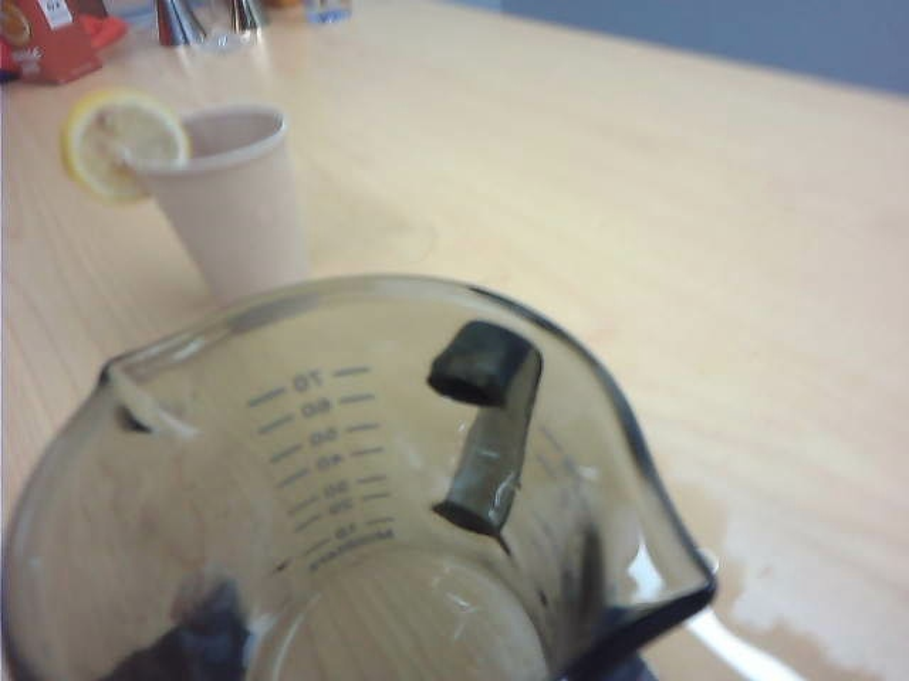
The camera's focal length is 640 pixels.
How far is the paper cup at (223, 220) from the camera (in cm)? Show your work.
Actual size: about 9.7 cm
Edges: (194, 113), (244, 294)
Size in pixels = sqrt((244 - 194)^2 + (294 - 113)^2) = 188 px
Depth = focal length * actual size / size in pixels = 640 * 9.7 / 188 = 33.0 cm
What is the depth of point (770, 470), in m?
0.246
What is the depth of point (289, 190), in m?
0.341
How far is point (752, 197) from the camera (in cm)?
41.1
